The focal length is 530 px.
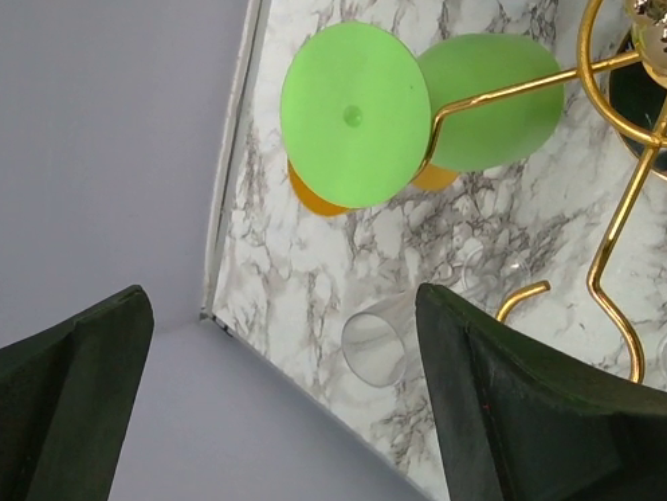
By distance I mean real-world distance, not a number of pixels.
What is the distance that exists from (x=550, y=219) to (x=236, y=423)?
46.7 centimetres

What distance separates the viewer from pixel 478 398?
10.1 cm

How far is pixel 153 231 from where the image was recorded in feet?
2.356

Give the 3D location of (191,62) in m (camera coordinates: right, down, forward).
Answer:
(-0.177, -0.233, 0.636)

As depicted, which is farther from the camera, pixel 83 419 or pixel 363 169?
pixel 363 169

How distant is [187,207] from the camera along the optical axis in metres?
0.742

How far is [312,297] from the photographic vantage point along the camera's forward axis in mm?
678

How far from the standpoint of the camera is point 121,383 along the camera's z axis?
0.123 metres

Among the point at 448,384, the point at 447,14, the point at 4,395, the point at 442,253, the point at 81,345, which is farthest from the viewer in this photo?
the point at 442,253

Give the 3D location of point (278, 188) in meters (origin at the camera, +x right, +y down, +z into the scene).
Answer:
(-0.072, -0.080, 0.678)

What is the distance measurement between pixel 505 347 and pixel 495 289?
0.441 meters

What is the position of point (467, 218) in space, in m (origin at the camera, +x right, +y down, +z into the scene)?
(0.132, -0.032, 0.524)

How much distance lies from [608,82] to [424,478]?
460 millimetres

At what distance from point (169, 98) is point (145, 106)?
3.4 centimetres

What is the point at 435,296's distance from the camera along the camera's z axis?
0.439ft

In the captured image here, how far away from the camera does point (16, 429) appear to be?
0.079 metres

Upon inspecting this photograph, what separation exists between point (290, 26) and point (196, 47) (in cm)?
12.0

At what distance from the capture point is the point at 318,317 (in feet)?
2.224

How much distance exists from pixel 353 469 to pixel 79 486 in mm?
622

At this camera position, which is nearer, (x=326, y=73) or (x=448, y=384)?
(x=448, y=384)

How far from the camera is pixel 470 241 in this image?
0.527 meters

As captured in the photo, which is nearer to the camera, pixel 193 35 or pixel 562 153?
pixel 562 153

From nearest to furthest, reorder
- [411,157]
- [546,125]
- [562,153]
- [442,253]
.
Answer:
[411,157] < [546,125] < [562,153] < [442,253]
